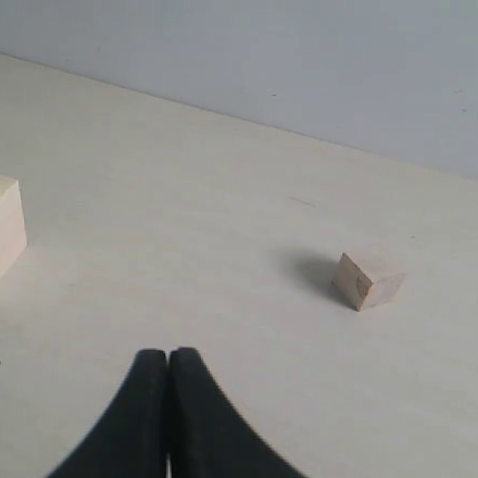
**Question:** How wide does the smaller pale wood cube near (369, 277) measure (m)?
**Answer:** About 0.054 m.

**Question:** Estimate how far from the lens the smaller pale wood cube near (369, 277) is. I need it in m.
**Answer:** About 0.461 m.

